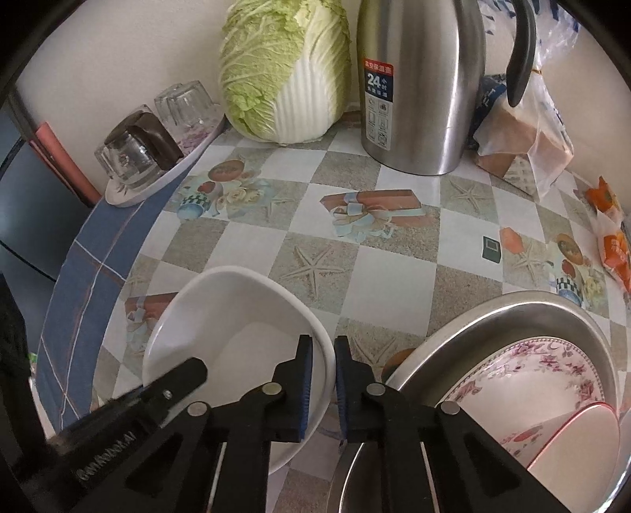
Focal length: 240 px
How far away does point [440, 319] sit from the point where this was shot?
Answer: 16.6 cm
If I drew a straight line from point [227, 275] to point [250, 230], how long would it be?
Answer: 10.0 cm
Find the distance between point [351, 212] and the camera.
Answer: 21.6 cm
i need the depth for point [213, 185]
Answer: 26.0 cm
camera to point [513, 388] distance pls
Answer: 10.7 cm
